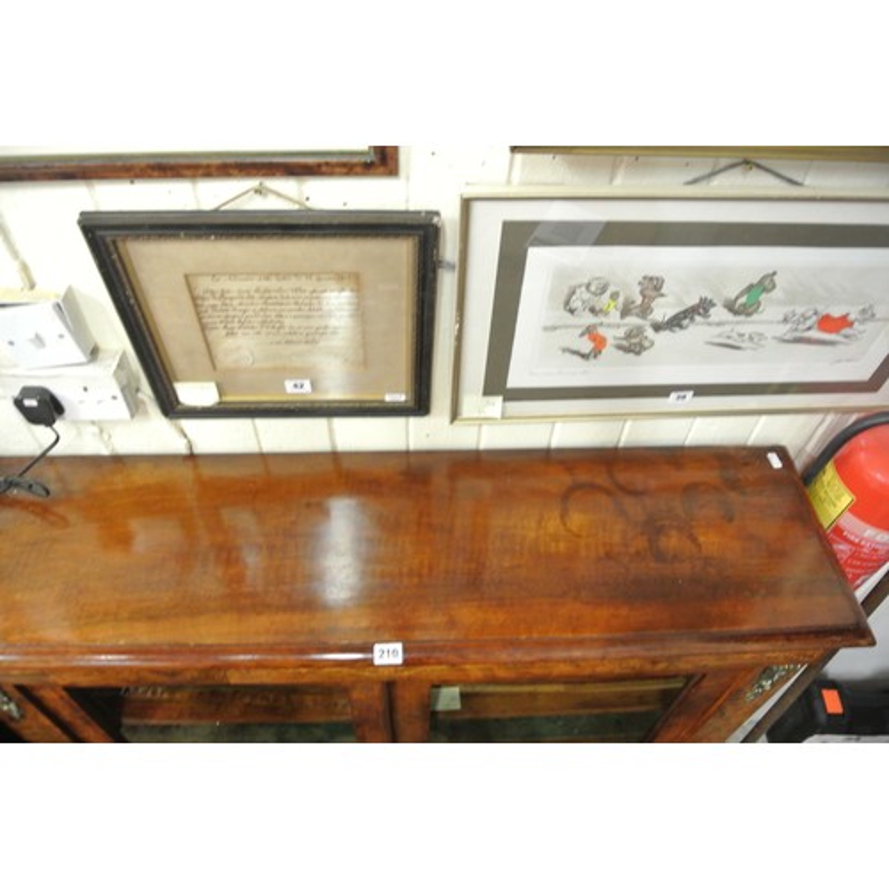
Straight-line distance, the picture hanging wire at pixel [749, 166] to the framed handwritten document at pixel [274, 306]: 26.0 inches.
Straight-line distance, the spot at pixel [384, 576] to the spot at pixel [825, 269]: 30.4 inches.
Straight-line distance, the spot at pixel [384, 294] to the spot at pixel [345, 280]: 2.3 inches.
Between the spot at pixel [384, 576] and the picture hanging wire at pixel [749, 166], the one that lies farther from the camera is the spot at pixel [384, 576].
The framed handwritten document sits 43.4 inches from the camera.
